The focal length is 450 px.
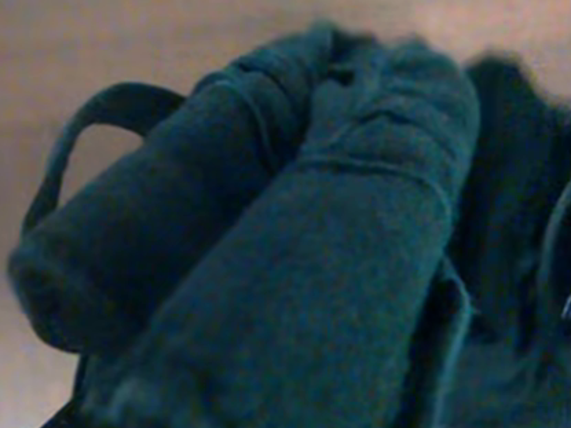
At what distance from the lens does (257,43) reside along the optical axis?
0.282m

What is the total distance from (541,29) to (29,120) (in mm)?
346

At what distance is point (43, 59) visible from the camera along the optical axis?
25.4 centimetres

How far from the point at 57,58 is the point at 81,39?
0.75 inches

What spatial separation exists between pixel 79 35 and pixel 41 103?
0.048 m

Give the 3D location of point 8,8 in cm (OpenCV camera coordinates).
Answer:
(-16.6, -12.4, 25.1)

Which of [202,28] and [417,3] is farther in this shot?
[417,3]

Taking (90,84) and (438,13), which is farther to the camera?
(438,13)

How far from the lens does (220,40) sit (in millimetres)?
278

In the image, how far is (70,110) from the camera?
25.6 centimetres

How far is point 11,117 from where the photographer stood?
9.78 inches

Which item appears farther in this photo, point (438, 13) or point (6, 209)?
point (438, 13)

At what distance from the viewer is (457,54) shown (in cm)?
31.2

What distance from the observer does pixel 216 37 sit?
27.7 centimetres

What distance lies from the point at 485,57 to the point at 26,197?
0.308m

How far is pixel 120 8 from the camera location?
265 mm

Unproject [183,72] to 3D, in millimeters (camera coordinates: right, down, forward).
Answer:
(-63, -88, 272)

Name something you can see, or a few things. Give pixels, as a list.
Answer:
- fabric (350,238)
